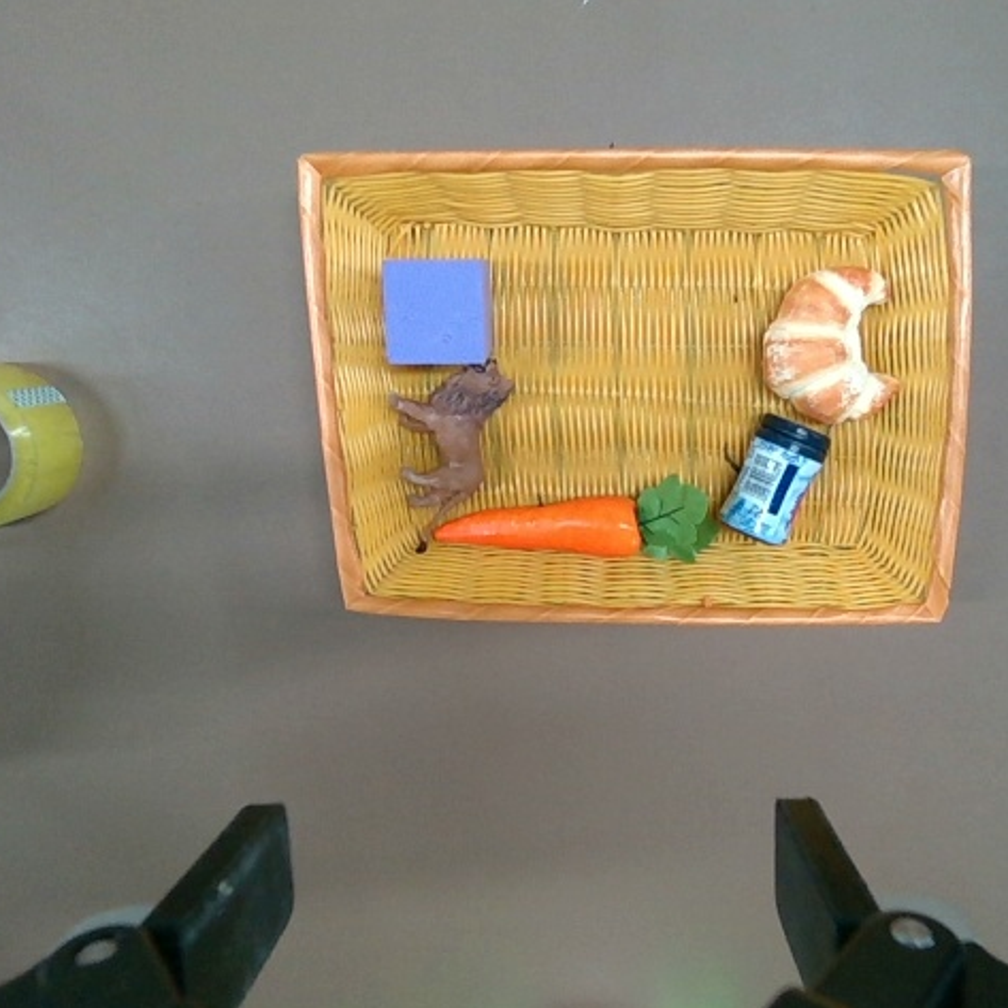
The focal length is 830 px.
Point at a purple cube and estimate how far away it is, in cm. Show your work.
Pixel: (437, 312)
Edge pixels: (382, 312), (491, 312)
Apparent size = 491 - 382 = 109 px
Actual size: about 6.4 cm
Depth = focal length * actual size / apparent size = 830 * 6.4 / 109 = 48.7 cm
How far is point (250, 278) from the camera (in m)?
0.554
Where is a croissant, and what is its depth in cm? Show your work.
Pixel: (827, 346)
Edge pixels: (818, 271), (834, 424)
Apparent size = sqrt((834 - 818)^2 + (424 - 271)^2) = 154 px
Actual size: about 9.5 cm
Depth = focal length * actual size / apparent size = 830 * 9.5 / 154 = 51.2 cm
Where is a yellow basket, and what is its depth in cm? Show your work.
Pixel: (344, 382)
Edge pixels: (318, 387), (966, 387)
Apparent size = 966 - 318 = 648 px
Actual size: about 39.2 cm
Depth = focal length * actual size / apparent size = 830 * 39.2 / 648 = 50.2 cm
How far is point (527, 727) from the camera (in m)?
0.616
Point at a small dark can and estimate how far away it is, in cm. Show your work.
Pixel: (772, 480)
Edge pixels: (749, 535), (799, 424)
Apparent size = sqrt((799 - 749)^2 + (535 - 424)^2) = 122 px
Actual size: about 7.7 cm
Depth = focal length * actual size / apparent size = 830 * 7.7 / 122 = 52.4 cm
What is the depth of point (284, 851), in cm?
14.8
